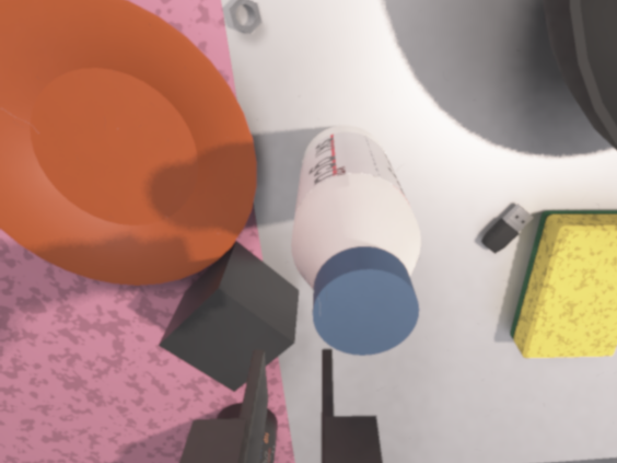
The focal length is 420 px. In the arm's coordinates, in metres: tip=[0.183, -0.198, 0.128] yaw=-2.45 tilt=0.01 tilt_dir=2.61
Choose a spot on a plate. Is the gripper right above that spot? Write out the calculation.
Plate: at (117, 141)
Going straight down, the gripper lands at: (306, 219)
Error right in the picture ≈ -0.093 m
Error up in the picture ≈ 0.045 m
Picture right, in the arm's axes = (cos(yaw), sin(yaw)) = (cos(-2.45), sin(-2.45)) = (-0.770, -0.638)
Picture up, in the arm's axes = (-sin(yaw), cos(yaw)) = (0.638, -0.770)
Move = error right × picture right + error up × picture up = -0.093 × (-0.770, -0.638) + 0.045 × (0.638, -0.770) = (0.100, 0.025) m
Target = tip + move = (0.183, -0.198) + (0.100, 0.025) = (0.283, -0.173) m
Distance to move = √(0.100² + 0.025²) = 0.103 m
Lined up (within 0.02 m)? 0.103 ≥ 0.02, so no
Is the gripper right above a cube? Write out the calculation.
Cube: at (233, 317)
Going straight down, the gripper lands at: (306, 219)
Error right in the picture ≈ -0.036 m
Error up in the picture ≈ -0.033 m
Picture right, in the arm's axes = (cos(yaw), sin(yaw)) = (cos(-2.45), sin(-2.45)) = (-0.770, -0.638)
Picture up, in the arm's axes = (-sin(yaw), cos(yaw)) = (0.638, -0.770)
Move = error right × picture right + error up × picture up = -0.036 × (-0.770, -0.638) + (-0.033) × (0.638, -0.770) = (0.007, 0.048) m
Target = tip + move = (0.183, -0.198) + (0.007, 0.048) = (0.190, -0.150) m
Distance to move = √(0.007² + 0.048²) = 0.049 m
Lined up (within 0.02 m)? 0.049 ≥ 0.02, so no
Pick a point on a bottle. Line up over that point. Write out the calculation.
Bottle: at (356, 243)
Going straight down, the gripper lands at: (306, 219)
Error right in the picture ≈ 0.019 m
Error up in the picture ≈ 0.044 m, ignoring height (the point only appears below the landing spot because of the viewpoint)
Picture right, in the arm's axes = (cos(yaw), sin(yaw)) = (cos(-2.45), sin(-2.45)) = (-0.770, -0.638)
Picture up, in the arm's axes = (-sin(yaw), cos(yaw)) = (0.638, -0.770)
Move = error right × picture right + error up × picture up = 0.019 × (-0.770, -0.638) + 0.044 × (0.638, -0.770) = (0.013, -0.046) m
Target = tip + move = (0.183, -0.198) + (0.013, -0.046) = (0.196, -0.244) m
Distance to move = √(0.013² + (-0.046)²) = 0.048 m
Lined up before moving (within 0.02 m)? 0.048 ≥ 0.02, so no
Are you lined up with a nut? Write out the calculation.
Nut: at (236, 19)
Going straight down, the gripper lands at: (306, 219)
Error right in the picture ≈ -0.028 m
Error up in the picture ≈ 0.100 m
Picture right, in the arm's axes = (cos(yaw), sin(yaw)) = (cos(-2.45), sin(-2.45)) = (-0.770, -0.638)
Picture up, in the arm's axes = (-sin(yaw), cos(yaw)) = (0.638, -0.770)
Move = error right × picture right + error up × picture up = -0.028 × (-0.770, -0.638) + 0.100 × (0.638, -0.770) = (0.085, -0.059) m
Target = tip + move = (0.183, -0.198) + (0.085, -0.059) = (0.268, -0.257) m
Distance to move = √(0.085² + (-0.059)²) = 0.103 m
Lined up (within 0.02 m)? 0.103 ≥ 0.02, so no
